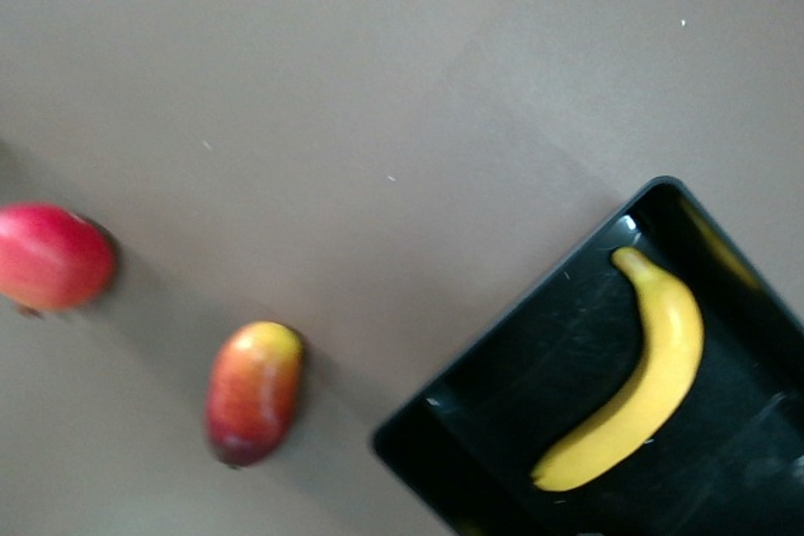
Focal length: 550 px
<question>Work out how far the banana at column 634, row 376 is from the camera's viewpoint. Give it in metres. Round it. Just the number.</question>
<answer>0.41</answer>
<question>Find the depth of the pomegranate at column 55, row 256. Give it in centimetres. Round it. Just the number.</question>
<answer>39</answer>
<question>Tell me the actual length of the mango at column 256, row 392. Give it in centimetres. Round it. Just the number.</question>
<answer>12</answer>
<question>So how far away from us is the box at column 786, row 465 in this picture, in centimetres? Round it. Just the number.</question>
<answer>42</answer>
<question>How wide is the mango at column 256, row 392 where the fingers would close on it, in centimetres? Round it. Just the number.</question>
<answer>7</answer>
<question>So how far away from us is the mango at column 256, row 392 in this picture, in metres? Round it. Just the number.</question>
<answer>0.41</answer>
